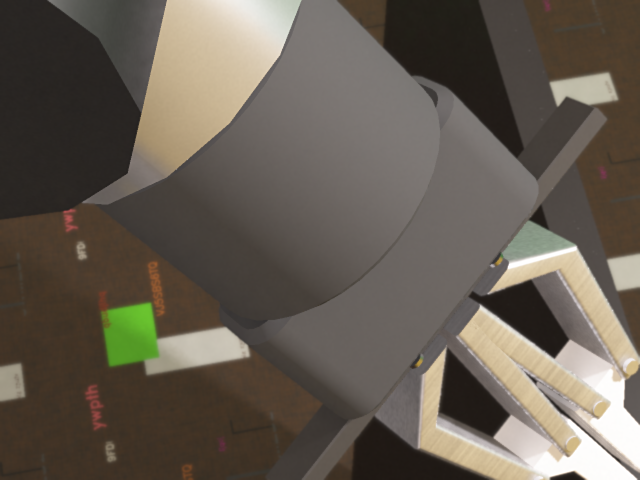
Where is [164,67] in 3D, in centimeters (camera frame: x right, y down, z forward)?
(-3.2, -3.5, 31.8)

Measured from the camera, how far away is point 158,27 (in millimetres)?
300

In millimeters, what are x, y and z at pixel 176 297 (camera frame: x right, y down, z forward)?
(-170, 68, 1856)

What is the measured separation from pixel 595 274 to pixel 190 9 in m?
0.367

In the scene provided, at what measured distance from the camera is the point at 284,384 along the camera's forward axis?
1804mm

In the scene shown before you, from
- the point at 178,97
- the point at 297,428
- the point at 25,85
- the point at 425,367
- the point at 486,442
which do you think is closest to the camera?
the point at 25,85

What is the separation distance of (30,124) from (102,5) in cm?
3.7

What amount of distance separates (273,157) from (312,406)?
57.69 inches

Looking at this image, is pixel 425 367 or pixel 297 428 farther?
pixel 297 428

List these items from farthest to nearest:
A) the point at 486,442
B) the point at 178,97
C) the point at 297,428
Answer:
1. the point at 297,428
2. the point at 486,442
3. the point at 178,97

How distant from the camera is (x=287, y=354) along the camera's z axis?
1.271 ft

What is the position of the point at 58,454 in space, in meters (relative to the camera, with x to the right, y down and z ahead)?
(-0.294, 0.241, 1.762)

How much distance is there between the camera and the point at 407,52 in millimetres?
924

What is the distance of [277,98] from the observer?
337mm

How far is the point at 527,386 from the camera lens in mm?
430

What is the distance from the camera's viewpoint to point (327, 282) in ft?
1.192

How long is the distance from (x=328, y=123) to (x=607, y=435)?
0.160 m

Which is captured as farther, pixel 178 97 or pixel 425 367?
pixel 425 367

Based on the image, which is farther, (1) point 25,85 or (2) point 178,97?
(2) point 178,97

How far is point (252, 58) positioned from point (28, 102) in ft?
0.178

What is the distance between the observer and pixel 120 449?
5.791ft

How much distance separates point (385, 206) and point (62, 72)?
10.0cm

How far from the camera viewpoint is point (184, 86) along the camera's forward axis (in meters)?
0.321
